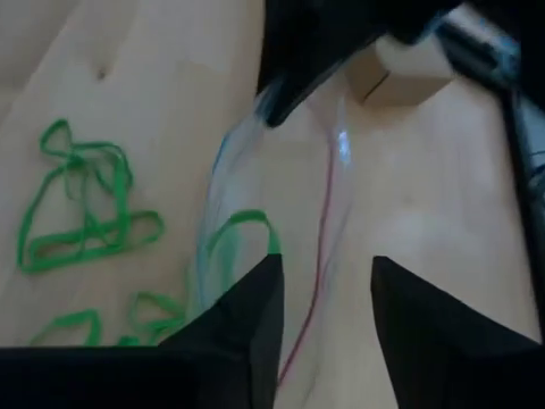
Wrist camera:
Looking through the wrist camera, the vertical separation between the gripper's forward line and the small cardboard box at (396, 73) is 5.1 cm up.
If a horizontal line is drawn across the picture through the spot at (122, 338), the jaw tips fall above it.
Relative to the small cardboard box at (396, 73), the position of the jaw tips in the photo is lower.
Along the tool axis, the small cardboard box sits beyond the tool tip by 28.7 cm.
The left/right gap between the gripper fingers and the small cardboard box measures 9.4 cm right.
